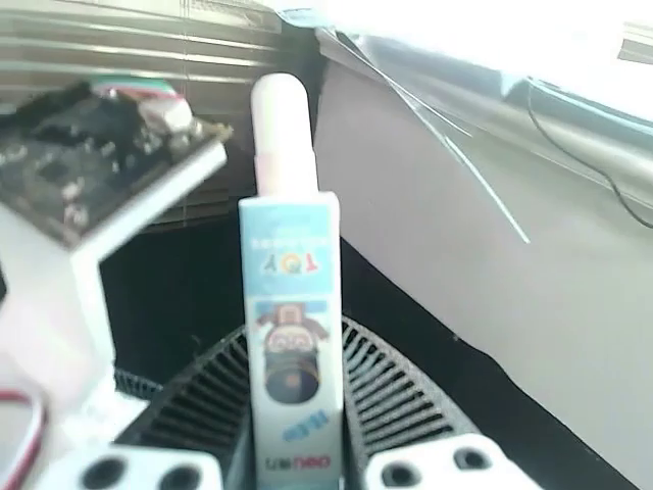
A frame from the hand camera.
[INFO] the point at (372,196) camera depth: 0.63 m.
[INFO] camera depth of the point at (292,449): 0.09 m.
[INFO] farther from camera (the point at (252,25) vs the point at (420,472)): The point at (252,25).
